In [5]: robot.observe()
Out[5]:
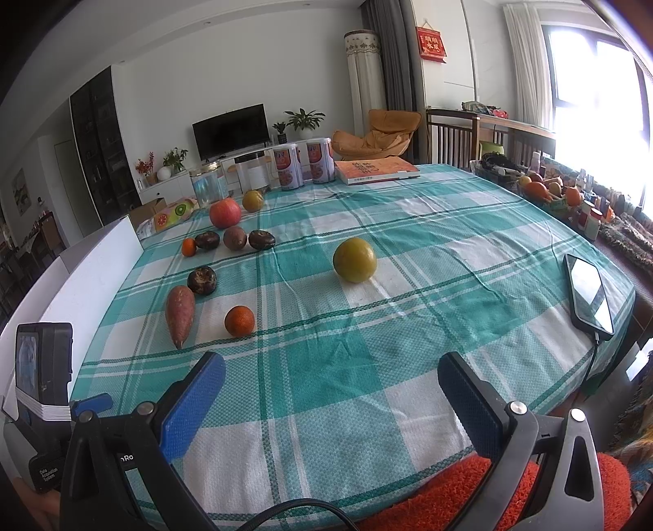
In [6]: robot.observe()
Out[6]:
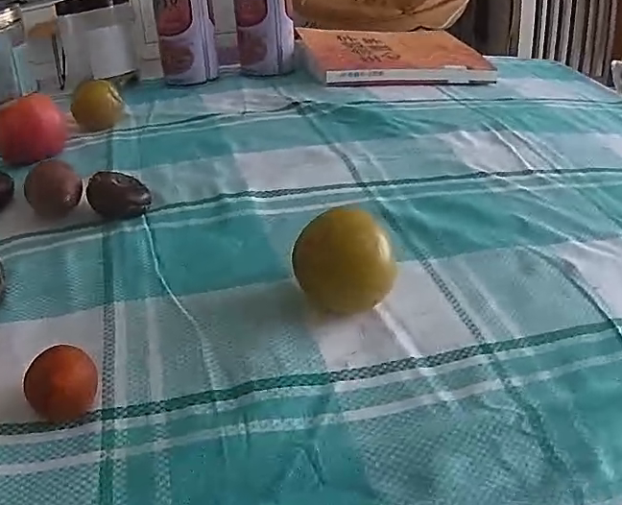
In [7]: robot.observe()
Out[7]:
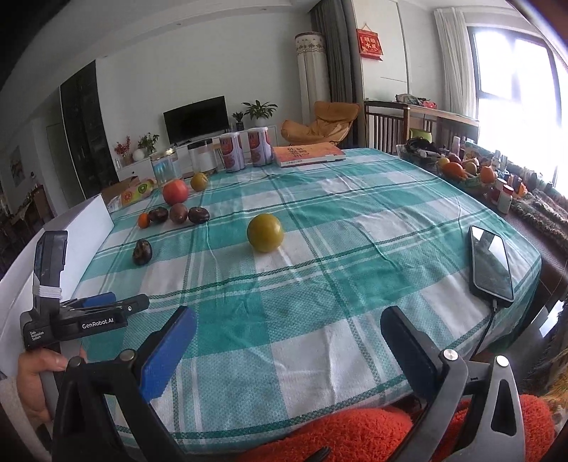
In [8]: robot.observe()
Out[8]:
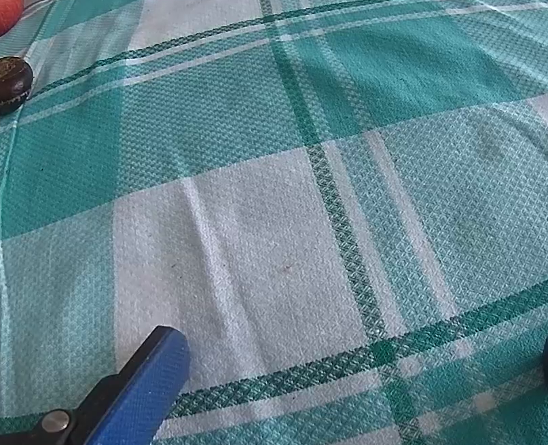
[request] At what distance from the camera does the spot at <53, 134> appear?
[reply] 0.18 m
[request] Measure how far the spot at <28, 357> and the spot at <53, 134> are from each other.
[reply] 0.11 m
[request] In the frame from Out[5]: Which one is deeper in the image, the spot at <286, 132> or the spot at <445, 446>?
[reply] the spot at <286, 132>
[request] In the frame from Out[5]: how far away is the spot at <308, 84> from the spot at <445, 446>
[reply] 3.20 m
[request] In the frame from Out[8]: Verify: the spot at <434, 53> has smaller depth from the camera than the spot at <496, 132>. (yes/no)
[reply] no
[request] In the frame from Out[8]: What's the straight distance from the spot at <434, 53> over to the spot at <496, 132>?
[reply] 0.05 m
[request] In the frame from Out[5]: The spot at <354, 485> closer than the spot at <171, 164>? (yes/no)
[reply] yes
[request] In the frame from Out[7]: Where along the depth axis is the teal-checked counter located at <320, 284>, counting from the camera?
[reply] 0.24 m
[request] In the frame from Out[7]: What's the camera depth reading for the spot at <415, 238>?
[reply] 0.29 m
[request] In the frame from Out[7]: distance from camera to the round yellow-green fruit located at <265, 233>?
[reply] 0.28 m
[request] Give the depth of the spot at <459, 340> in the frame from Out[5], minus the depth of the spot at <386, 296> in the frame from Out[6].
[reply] -0.10 m
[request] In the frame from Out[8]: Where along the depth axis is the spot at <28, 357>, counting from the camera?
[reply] 0.12 m
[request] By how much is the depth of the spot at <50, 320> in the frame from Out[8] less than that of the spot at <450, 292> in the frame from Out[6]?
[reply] 0.18 m
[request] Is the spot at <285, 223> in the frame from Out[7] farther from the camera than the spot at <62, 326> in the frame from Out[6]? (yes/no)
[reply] yes
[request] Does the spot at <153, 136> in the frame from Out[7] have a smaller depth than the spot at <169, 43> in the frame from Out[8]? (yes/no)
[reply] no
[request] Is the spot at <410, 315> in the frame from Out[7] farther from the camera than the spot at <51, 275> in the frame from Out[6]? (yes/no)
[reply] no
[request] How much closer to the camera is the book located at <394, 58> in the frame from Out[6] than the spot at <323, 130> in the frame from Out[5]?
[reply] 1.96 m
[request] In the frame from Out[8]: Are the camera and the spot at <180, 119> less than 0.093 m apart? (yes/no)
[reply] no
